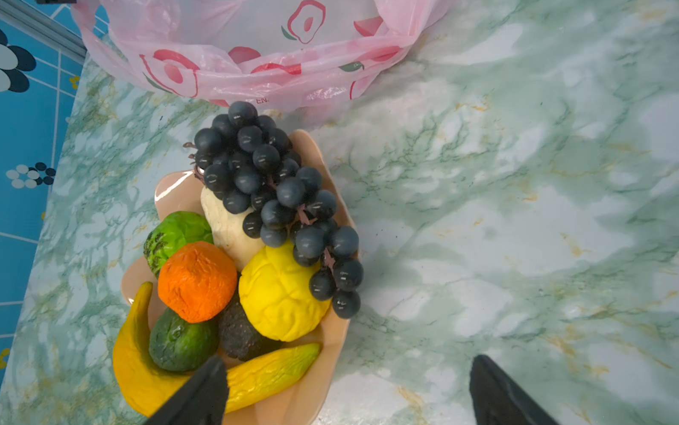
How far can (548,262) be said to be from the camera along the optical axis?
0.19 metres

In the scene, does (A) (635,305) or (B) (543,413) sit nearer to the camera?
(B) (543,413)

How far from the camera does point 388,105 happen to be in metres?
0.27

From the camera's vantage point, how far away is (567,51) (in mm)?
218

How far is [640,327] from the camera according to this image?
0.17 metres

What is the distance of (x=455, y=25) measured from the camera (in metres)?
0.26

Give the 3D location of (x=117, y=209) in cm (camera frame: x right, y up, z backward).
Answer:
(-33.3, 0.5, -42.9)

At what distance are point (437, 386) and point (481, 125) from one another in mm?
190

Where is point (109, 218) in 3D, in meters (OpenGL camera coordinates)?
(-0.346, -0.008, -0.432)

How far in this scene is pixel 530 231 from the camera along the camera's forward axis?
202mm

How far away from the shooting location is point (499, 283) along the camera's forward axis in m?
0.20

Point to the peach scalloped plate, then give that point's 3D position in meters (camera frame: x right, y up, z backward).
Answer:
(313, 383), at (-0.017, -0.107, -0.192)

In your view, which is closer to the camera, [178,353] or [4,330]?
[178,353]

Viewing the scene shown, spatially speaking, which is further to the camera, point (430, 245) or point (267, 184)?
point (430, 245)

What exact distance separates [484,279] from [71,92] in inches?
35.71

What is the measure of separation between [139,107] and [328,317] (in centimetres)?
47.3

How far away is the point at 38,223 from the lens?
0.59 metres

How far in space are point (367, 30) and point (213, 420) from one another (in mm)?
327
